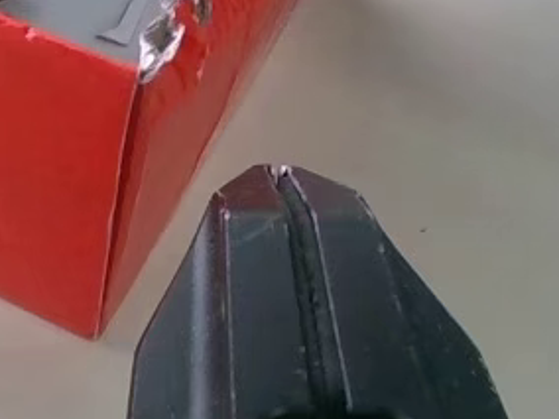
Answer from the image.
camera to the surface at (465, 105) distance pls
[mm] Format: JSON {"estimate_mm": 250}
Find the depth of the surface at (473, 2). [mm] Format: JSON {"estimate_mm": 288}
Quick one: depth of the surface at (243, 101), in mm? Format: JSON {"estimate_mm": 226}
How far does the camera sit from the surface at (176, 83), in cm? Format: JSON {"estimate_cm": 13.1}
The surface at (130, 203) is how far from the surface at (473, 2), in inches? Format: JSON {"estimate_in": 7.5}
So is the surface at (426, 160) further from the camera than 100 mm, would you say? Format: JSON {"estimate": true}
